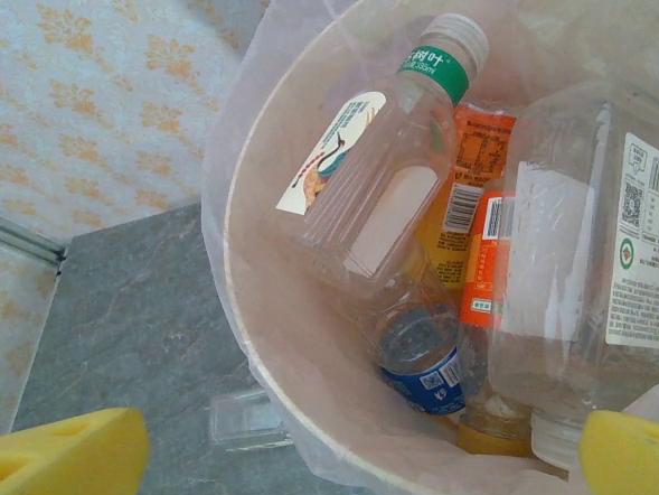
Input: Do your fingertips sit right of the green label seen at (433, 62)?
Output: no
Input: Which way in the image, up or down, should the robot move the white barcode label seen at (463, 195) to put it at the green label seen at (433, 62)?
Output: up
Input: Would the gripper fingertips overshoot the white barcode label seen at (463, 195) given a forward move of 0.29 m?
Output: yes
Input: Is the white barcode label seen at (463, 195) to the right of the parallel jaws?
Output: yes
